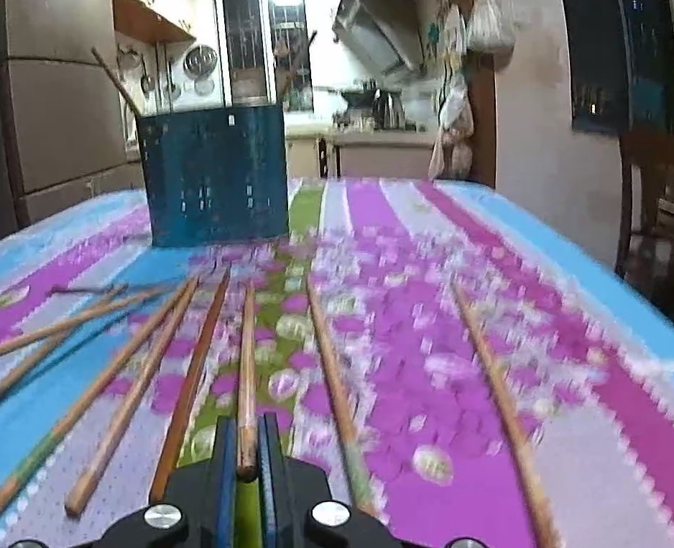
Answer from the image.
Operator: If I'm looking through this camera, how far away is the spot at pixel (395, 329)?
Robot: Depth: 26.8 cm.
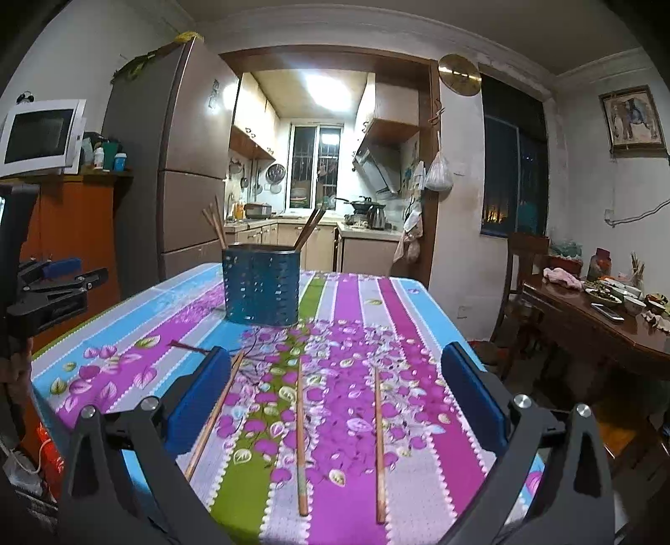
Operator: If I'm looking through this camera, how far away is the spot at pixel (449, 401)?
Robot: Depth: 28.4 cm.
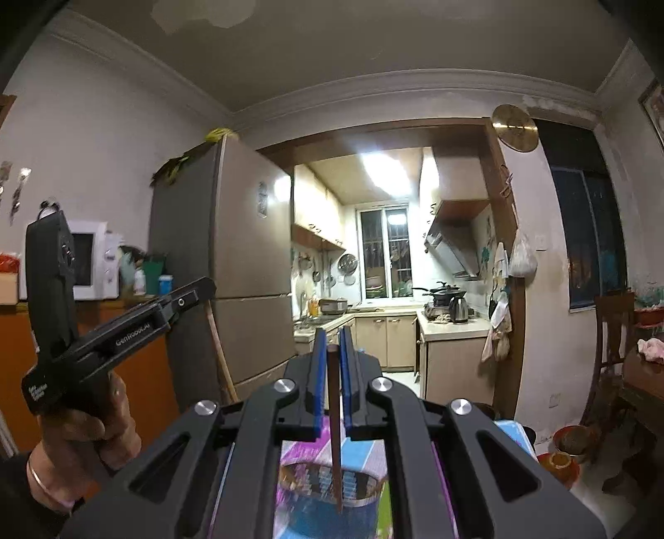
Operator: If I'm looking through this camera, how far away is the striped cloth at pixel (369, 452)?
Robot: Depth: 50.3 cm.
